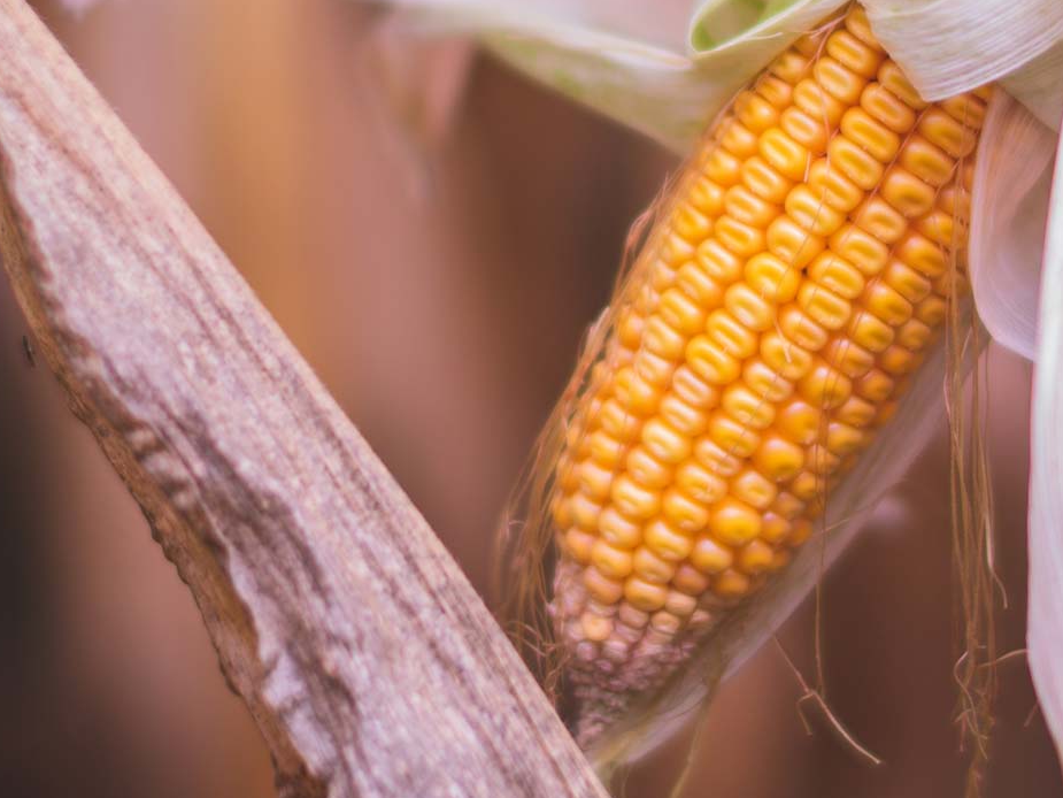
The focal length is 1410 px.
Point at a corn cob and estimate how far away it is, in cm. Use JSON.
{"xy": [757, 350], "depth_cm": 23.2}
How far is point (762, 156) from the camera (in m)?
0.24
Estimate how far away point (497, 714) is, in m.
0.20
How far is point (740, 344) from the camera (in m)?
0.23
